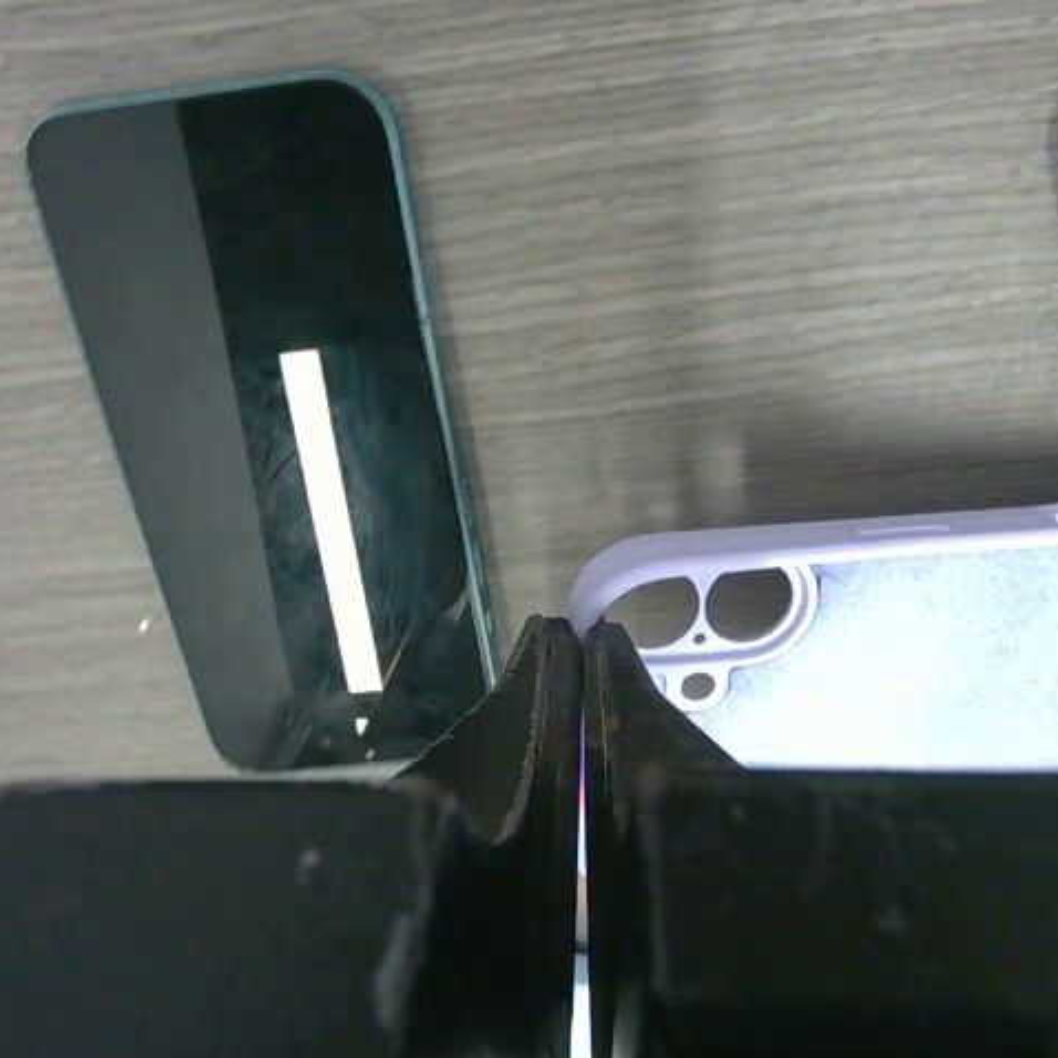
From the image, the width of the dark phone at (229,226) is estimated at 7.0 cm.
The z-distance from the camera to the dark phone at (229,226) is 16.4 cm.
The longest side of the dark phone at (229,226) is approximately 14.3 cm.
